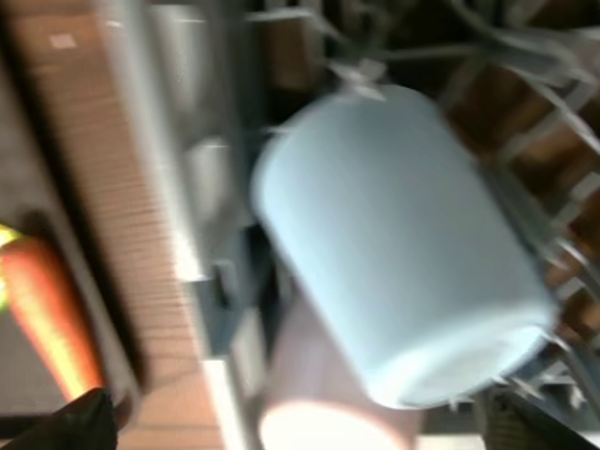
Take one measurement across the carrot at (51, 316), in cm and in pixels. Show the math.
Real size ≈ 3.4 cm
Opposite edges: (22, 328), (80, 306)
Apparent size = sqrt((80 - 22)^2 + (328 - 306)^2) = 62 px
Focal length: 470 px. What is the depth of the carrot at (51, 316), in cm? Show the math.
Depth = focal length * real size / apparent size = 470 * 3.4 / 62 = 25.8 cm
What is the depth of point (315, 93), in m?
0.20
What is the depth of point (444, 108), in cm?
19.8
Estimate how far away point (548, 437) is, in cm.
8.0
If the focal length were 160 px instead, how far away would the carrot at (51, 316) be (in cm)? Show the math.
Depth = focal length * real size / apparent size = 160 * 3.4 / 62 = 8.8 cm
